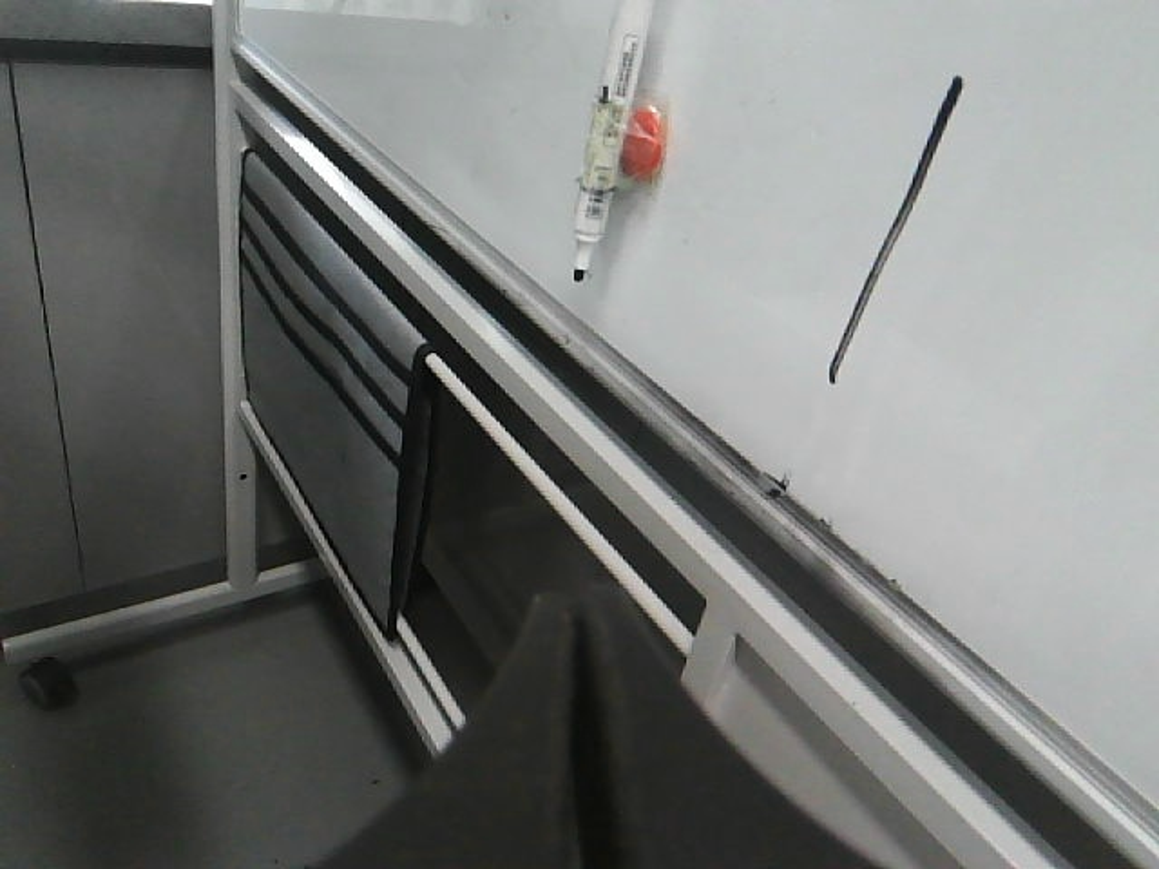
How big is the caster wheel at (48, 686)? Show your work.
Real size ~ 6.9 cm
Edge pixels: (36, 662), (60, 709)
Size in pixels = sqrt((60 - 36)**2 + (709 - 662)**2) = 53 px
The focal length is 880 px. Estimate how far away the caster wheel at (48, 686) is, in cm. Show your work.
Distance from the camera = focal length * real size / size in pixels = 880 * 6.9 / 53 = 114.6 cm
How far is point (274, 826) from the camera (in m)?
1.065
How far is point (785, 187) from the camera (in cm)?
32.7
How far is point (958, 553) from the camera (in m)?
0.294
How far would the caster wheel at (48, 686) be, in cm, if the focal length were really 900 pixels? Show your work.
Distance from the camera = focal length * real size / size in pixels = 900 * 6.9 / 53 = 117.2 cm
